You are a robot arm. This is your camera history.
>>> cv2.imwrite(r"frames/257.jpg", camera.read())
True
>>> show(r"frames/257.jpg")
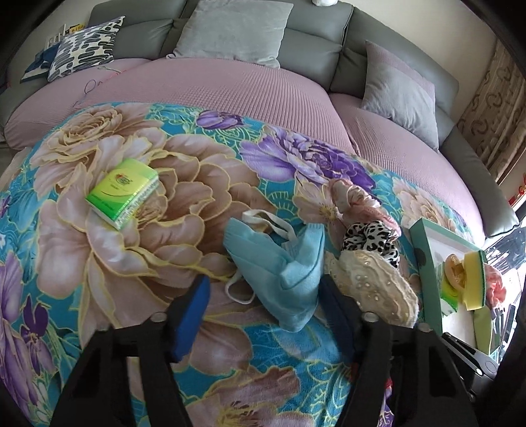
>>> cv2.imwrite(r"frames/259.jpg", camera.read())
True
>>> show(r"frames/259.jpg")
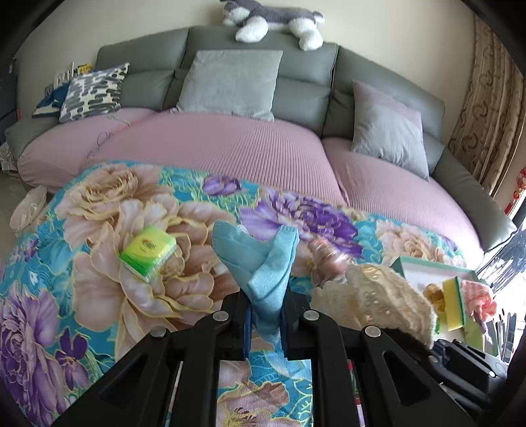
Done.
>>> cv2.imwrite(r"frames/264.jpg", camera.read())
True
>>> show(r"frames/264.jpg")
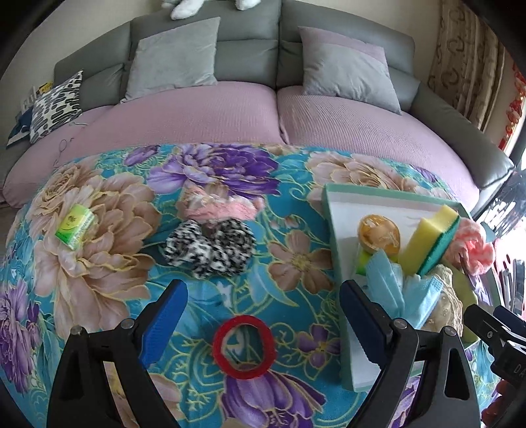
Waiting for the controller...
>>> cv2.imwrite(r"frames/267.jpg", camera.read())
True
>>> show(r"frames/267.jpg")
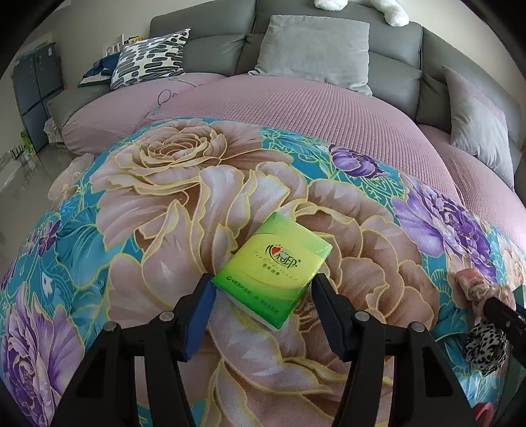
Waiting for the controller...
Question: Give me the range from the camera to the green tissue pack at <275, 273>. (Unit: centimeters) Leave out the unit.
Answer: 11.0

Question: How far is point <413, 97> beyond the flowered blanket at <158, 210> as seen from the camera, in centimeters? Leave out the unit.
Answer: 35.3

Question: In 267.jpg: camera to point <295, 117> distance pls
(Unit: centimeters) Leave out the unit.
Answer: 30.7

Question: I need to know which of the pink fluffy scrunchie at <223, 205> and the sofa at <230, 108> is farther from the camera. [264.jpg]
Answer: sofa

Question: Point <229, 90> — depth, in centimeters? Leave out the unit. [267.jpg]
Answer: 41.0

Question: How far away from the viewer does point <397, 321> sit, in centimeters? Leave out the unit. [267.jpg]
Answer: 11.0

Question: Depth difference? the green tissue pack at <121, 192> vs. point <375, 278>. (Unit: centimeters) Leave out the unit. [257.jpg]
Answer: 3.0

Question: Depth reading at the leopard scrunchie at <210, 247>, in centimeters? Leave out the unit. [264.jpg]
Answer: 17.6

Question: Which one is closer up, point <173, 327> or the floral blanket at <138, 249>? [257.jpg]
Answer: point <173, 327>

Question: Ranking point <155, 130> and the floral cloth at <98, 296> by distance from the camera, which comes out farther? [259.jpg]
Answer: point <155, 130>

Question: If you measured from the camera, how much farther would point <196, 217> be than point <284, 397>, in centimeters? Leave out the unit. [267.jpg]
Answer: 6.8

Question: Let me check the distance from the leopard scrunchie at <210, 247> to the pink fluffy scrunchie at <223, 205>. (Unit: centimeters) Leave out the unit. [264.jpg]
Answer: 4.2

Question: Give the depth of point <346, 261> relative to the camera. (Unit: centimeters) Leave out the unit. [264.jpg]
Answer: 20.9

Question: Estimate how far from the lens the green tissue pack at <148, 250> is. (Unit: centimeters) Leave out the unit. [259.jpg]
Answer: 20.9

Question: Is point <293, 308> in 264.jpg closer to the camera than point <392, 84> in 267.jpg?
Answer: yes

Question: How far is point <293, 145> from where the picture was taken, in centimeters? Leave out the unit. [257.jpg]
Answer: 27.2

